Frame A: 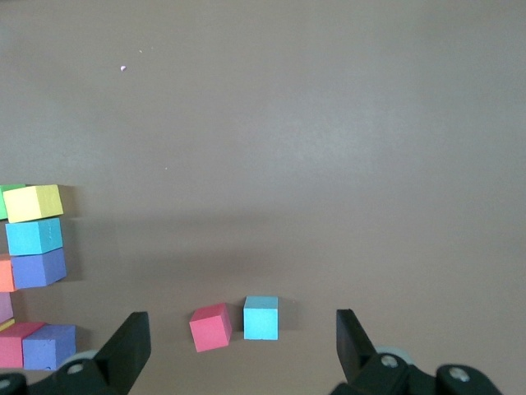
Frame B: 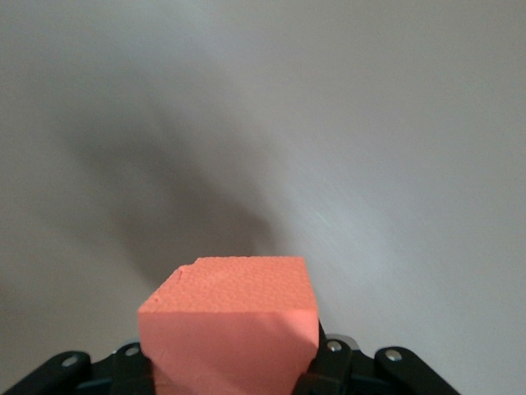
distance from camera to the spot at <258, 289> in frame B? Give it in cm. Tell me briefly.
Approximately 12.0cm.
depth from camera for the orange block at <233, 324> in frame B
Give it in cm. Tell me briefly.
10.1cm, roughly.
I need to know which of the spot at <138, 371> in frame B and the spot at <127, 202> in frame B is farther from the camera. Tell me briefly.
My answer is the spot at <127, 202> in frame B.
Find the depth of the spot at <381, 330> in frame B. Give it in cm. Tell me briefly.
Estimated at 22.4cm.
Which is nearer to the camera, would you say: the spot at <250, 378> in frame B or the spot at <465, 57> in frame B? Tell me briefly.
The spot at <250, 378> in frame B is nearer the lens.
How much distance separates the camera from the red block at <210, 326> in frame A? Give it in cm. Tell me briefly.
Roughly 57.4cm.
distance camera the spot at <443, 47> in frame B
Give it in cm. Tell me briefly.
Somewhere near 20.7cm.
